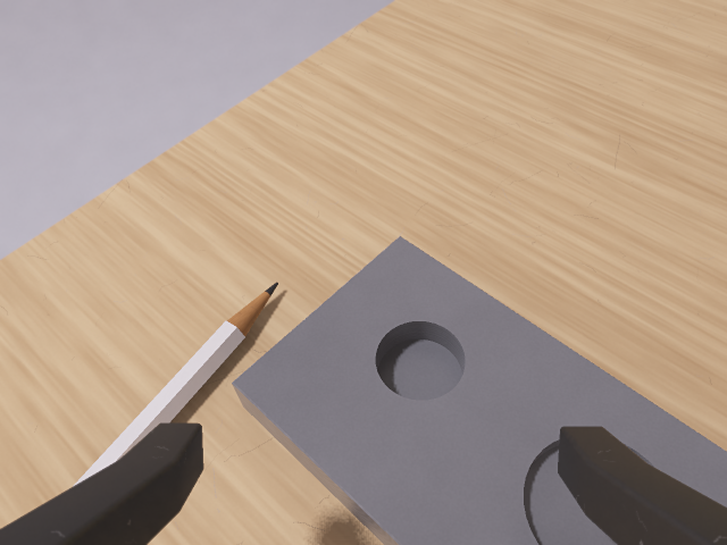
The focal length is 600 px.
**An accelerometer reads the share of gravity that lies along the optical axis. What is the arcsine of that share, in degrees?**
53

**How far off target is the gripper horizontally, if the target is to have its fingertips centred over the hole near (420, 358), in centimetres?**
4.5

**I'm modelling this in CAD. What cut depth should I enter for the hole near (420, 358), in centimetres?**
1.2

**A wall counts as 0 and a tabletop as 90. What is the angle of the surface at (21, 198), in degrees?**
90

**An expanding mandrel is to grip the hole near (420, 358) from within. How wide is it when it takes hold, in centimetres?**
2.8

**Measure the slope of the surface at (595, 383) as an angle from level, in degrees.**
0

